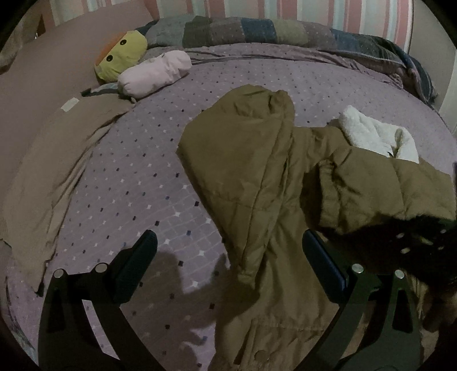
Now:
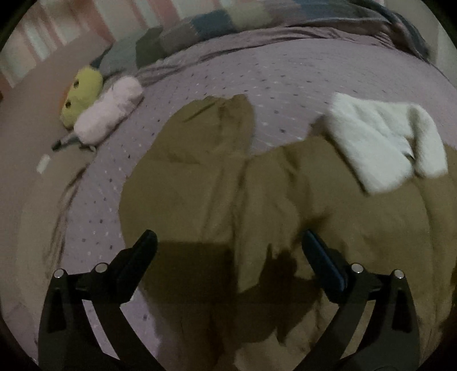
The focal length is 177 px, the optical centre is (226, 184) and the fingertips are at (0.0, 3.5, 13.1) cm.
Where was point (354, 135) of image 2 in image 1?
[356, 129]
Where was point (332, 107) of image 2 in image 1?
[344, 111]
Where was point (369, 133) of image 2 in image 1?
[365, 131]
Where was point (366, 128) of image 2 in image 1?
[364, 128]
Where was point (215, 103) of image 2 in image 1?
[264, 91]
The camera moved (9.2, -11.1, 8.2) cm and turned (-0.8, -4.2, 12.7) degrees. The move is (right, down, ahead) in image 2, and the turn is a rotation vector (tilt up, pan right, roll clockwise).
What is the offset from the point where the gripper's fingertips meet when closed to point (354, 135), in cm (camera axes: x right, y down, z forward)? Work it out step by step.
In image 1: (356, 129)
Lens distortion: too large to triangulate
Depth by eye ≈ 17.6 cm
Right of the camera ≈ 16.3 cm
Down from the camera ≈ -6.3 cm
Offset = (right, down, depth) - fingertips = (16.3, -6.3, 17.6) - (0.0, 3.5, 13.1) = (16.3, -9.8, 4.5) cm
Would the fingertips close on that exact spot? no
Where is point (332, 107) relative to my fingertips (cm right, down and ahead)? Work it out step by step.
In image 1: (344, 111)
Lens distortion: too large to triangulate
Depth by eye ≈ 19.5 cm
Right of the camera ≈ 14.6 cm
Down from the camera ≈ -10.7 cm
Offset = (right, down, depth) - fingertips = (14.6, -10.7, 19.5) - (0.0, 3.5, 13.1) = (14.6, -14.2, 6.4) cm
Would the fingertips close on that exact spot? no
